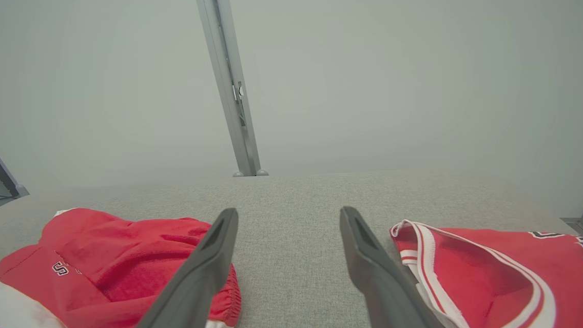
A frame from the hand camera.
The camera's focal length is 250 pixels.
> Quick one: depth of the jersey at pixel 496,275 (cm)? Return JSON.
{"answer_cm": 20.0}
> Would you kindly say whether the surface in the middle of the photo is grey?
Yes, it is grey.
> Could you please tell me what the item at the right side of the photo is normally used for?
Wearing on the body
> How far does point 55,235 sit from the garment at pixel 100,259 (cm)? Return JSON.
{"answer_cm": 13.1}
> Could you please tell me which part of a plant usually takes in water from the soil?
The roots
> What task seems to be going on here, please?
A gripper seems to be handling or sorting clothes on a table.
